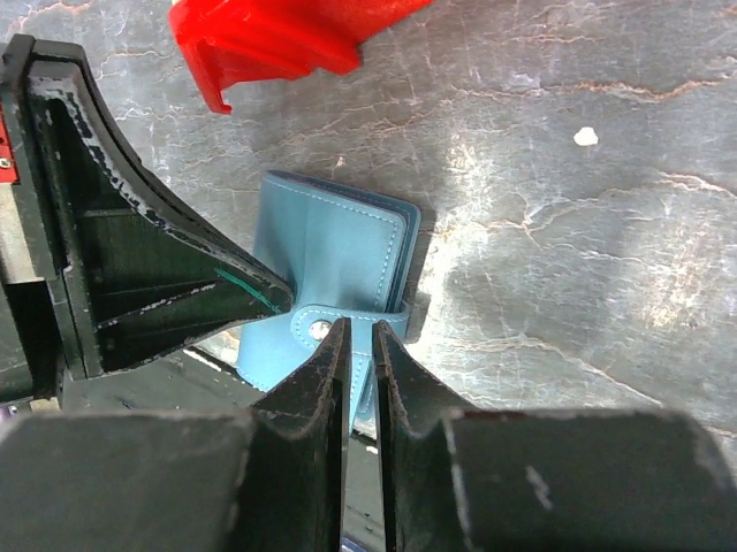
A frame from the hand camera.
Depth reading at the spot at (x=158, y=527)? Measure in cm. Roughly 2.9 cm
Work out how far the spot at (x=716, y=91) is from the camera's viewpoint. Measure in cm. Roughly 13.5 cm
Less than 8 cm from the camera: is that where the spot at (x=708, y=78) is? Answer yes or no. No
